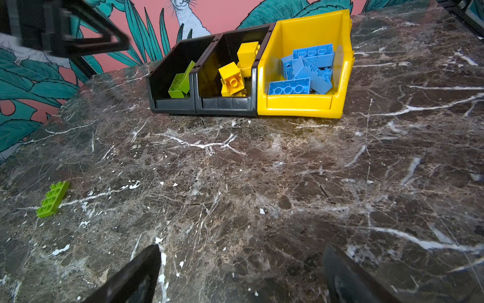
<question>From the camera's view, which side of the lime green brick seen at column 49, row 205 faces away from the yellow brick seen at column 247, row 52, left or right, so a sideways reach there won't hit the yellow brick seen at column 247, row 52? Answer in JSON.</question>
<answer>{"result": "left"}</answer>
<question>If the lime green brick seen at column 49, row 205 were dragged vertically to the bottom of the photo, would the bottom-left quarter contain it? Answer in JSON.</question>
<answer>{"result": "yes"}</answer>
